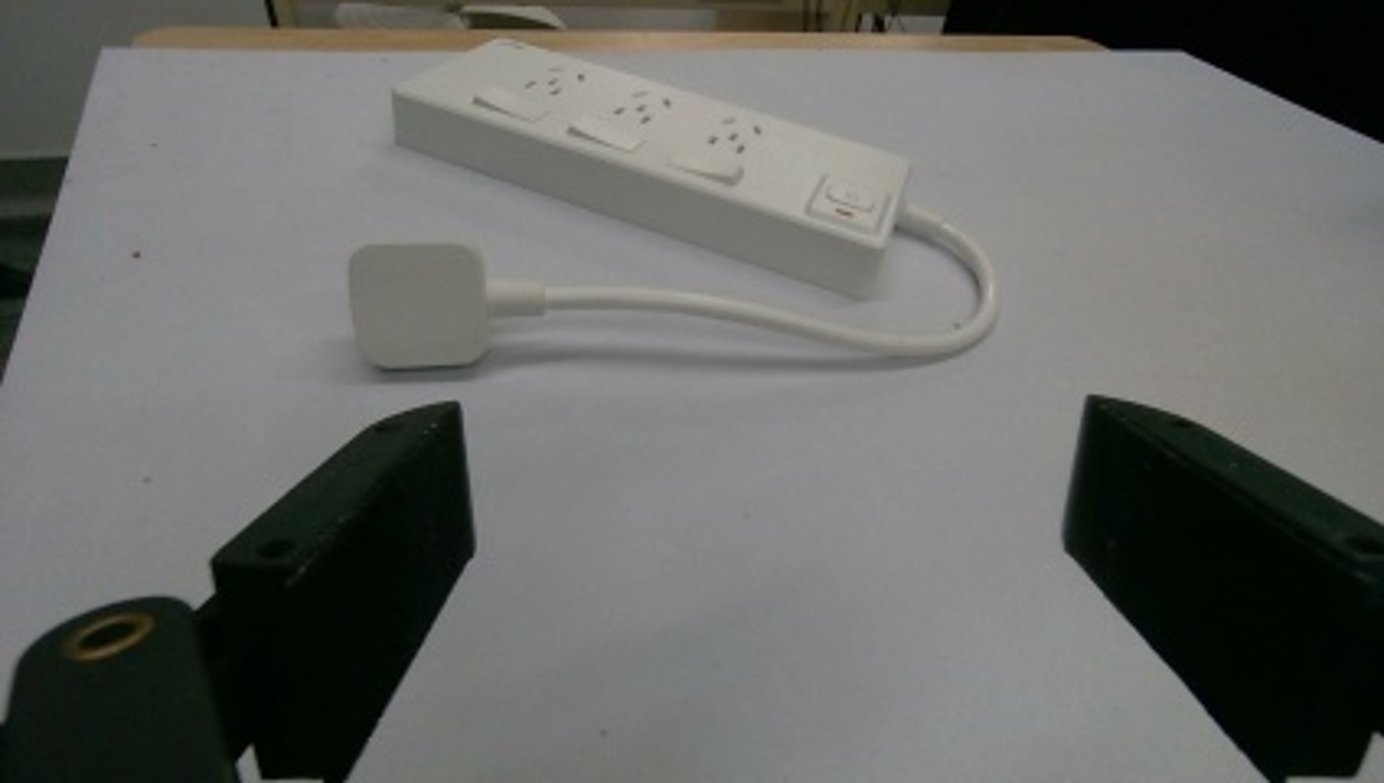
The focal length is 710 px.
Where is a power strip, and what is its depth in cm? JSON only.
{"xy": [693, 168], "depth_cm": 27.8}
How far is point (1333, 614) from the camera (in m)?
0.062
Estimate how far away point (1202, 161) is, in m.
0.446
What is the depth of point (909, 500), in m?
0.203
